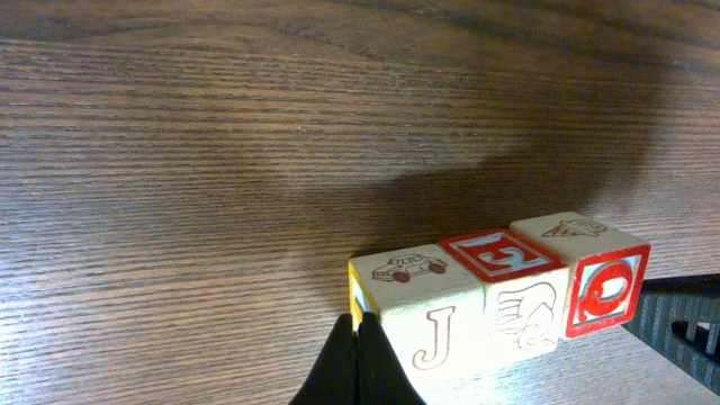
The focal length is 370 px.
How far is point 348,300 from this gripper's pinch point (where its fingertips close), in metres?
0.028

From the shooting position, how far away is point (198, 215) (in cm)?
10.0

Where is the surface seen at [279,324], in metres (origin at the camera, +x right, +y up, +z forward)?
(-0.026, -0.039, 0.118)

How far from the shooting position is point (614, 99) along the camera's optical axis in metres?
0.130

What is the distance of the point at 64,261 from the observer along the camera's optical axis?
93mm

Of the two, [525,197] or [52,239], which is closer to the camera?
[52,239]

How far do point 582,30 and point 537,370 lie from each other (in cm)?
14.0

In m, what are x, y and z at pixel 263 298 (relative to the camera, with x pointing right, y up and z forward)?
(-0.030, -0.029, 0.113)

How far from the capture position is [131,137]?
9.0 centimetres

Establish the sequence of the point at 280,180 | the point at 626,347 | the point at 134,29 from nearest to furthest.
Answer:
the point at 134,29, the point at 280,180, the point at 626,347

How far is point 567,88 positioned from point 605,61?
17 mm

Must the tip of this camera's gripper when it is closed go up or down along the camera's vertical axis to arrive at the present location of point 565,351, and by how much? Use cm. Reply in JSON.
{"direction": "down", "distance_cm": 3.4}

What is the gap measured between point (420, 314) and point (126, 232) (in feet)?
0.261

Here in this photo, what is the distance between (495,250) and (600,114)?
67mm

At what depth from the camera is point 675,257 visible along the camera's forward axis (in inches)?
6.65

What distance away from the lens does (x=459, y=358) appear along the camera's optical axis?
0.100 metres

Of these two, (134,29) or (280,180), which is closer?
(134,29)

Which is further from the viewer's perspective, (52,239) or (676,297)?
(676,297)

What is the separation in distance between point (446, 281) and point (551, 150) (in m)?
0.067

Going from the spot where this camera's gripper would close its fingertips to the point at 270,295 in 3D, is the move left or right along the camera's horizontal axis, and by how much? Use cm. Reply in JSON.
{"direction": "left", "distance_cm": 2.7}

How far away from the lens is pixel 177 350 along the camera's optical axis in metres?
0.110

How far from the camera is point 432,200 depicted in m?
0.121

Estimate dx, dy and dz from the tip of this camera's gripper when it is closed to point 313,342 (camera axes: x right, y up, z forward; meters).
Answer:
(-0.015, -0.013, 0.028)

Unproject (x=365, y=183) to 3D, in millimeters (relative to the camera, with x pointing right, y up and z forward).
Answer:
(1, 6, 112)

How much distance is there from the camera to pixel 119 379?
0.352 ft

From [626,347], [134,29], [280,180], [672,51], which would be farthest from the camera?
[626,347]

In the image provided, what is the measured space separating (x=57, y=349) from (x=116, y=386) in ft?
0.064
